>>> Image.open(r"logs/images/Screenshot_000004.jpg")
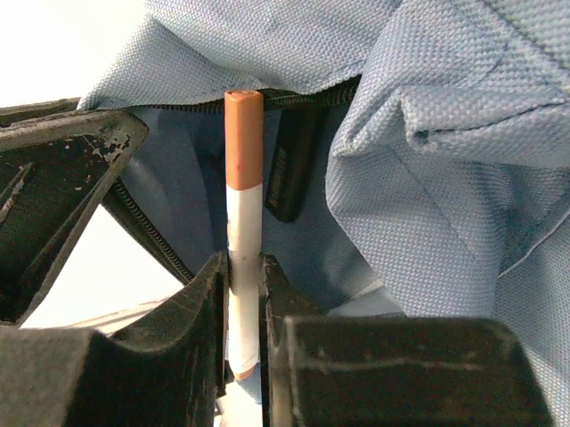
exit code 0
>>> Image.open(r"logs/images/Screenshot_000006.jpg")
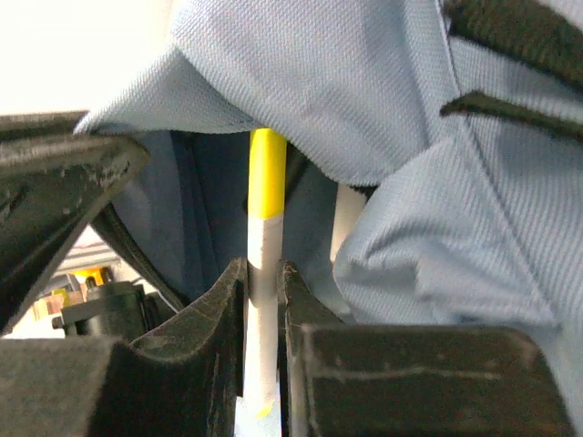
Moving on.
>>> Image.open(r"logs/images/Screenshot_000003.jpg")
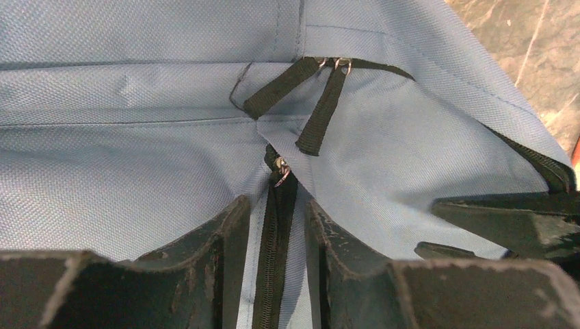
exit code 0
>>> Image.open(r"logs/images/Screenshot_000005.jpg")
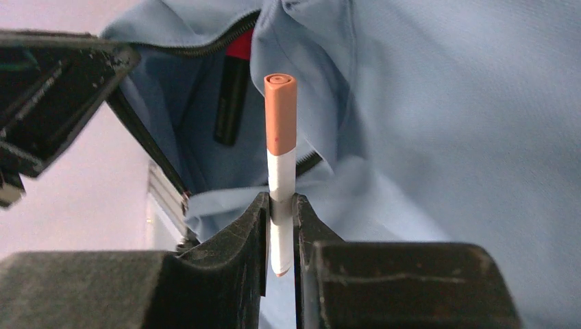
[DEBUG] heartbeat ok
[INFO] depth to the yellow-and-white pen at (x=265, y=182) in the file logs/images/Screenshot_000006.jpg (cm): 13.0
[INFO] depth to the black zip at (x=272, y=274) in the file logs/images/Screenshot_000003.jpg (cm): 14.6
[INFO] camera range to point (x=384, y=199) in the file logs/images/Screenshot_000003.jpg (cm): 19.9
